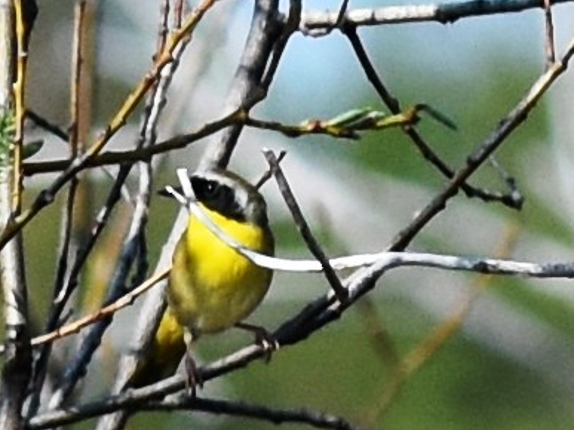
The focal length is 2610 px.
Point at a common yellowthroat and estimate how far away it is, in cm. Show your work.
Position in the image: (209, 273)
Endpoints: (159, 380), (245, 181)
Size in the image = √((245 − 159)² + (380 − 181)²) = 217 px
True size ≈ 9.2 cm
Depth = focal length × true size / size in the image = 2610 × 9.2 / 217 = 110.7 cm
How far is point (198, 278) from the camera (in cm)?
110.5
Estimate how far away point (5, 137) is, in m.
0.701
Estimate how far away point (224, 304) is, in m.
1.111
